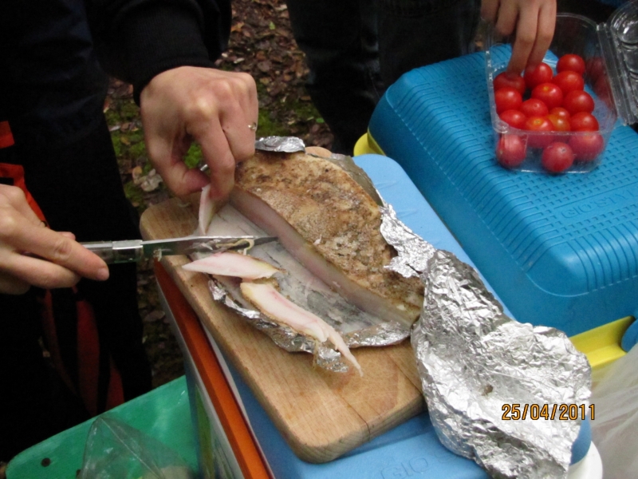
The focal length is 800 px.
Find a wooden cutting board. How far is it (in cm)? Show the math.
Location: (293, 376)
Edges: (140, 225), (380, 433)
Span in the image = sqrt((380 - 140)**2 + (433 - 225)**2) = 318 px
Actual span ~ 26.1 cm
Distance from the camera = focal length * actual span / span in the image = 800 * 26.1 / 318 = 65.7 cm
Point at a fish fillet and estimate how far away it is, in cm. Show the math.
Location: (326, 229)
Edges: (250, 159), (419, 314)
Span in the image = sqrt((419 - 250)**2 + (314 - 159)**2) = 229 px
Actual span ~ 21.4 cm
Distance from the camera = focal length * actual span / span in the image = 800 * 21.4 / 229 = 74.8 cm
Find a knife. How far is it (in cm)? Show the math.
Location: (170, 247)
Edges: (85, 247), (275, 238)
Span in the image = sqrt((275 - 85)**2 + (247 - 238)**2) = 190 px
Actual span ~ 17.0 cm
Distance from the camera = focal length * actual span / span in the image = 800 * 17.0 / 190 = 71.6 cm
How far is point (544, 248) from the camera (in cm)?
75.4
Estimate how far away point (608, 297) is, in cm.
75.8
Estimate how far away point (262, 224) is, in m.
0.780
